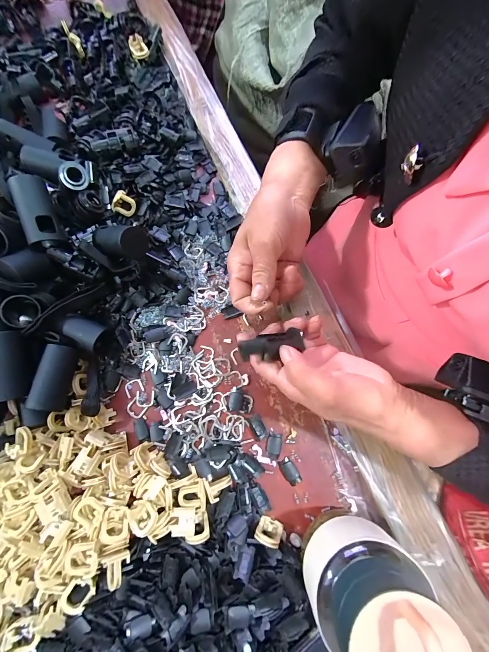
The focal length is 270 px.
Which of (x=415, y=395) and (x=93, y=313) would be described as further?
(x=93, y=313)

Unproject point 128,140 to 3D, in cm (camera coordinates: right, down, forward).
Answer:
(-13.7, -21.6, 31.9)

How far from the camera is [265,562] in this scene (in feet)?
0.727

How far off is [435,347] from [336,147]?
0.191 metres

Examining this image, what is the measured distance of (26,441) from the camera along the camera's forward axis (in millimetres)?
232

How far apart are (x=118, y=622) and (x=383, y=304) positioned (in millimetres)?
366

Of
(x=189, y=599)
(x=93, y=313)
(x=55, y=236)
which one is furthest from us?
(x=93, y=313)

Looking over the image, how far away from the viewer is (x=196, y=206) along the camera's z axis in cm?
33.3

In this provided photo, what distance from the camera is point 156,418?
0.272 metres

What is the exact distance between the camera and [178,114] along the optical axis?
37.6 cm

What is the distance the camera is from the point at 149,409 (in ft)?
0.901

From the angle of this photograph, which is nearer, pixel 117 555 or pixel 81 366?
pixel 117 555

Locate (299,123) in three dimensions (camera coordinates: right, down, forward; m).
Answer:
(0.047, -0.177, 0.247)

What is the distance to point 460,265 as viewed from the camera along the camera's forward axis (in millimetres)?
164

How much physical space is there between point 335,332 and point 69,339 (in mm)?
262

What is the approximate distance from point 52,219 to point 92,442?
0.215 meters

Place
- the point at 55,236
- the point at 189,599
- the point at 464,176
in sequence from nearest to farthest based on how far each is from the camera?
the point at 464,176 → the point at 189,599 → the point at 55,236

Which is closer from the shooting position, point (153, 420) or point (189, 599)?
point (189, 599)

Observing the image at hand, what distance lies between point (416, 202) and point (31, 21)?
67.3 cm

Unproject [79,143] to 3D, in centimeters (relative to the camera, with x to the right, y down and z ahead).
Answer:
(-19.7, -21.5, 32.0)

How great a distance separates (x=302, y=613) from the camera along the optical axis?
20.6 cm

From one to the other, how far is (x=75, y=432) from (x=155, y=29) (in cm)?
55.2

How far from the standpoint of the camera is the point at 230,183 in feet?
1.118
